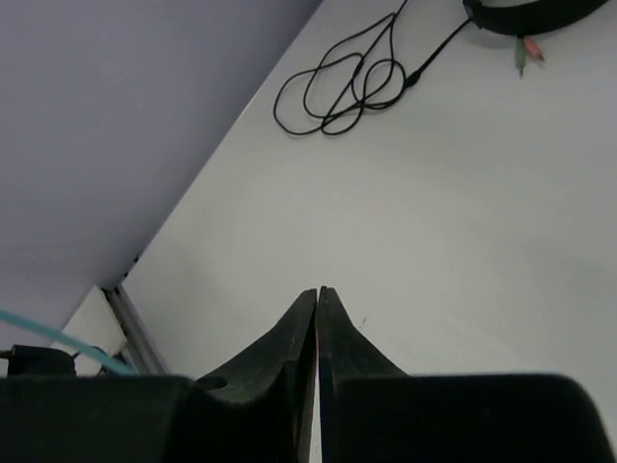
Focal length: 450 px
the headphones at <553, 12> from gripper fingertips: 39 cm.
